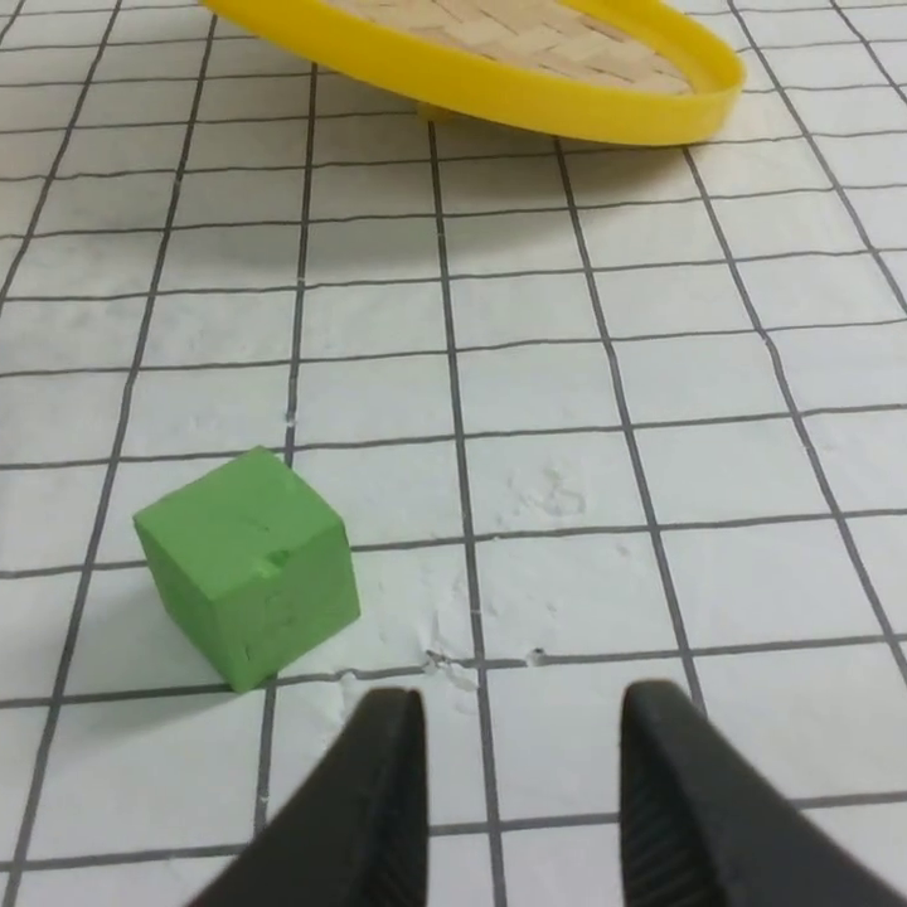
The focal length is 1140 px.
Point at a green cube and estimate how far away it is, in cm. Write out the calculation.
Pixel: (245, 539)
Edges: (198, 480), (310, 649)
Apparent size = √((310 − 198)² + (649 − 480)²) = 203 px
Physical size ≈ 4.6 cm
Depth = focal length × physical size ÷ apparent size = 1140 × 4.6 ÷ 203 = 25.8 cm
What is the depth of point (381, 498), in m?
0.301
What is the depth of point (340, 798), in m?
0.091
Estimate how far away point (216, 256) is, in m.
0.389
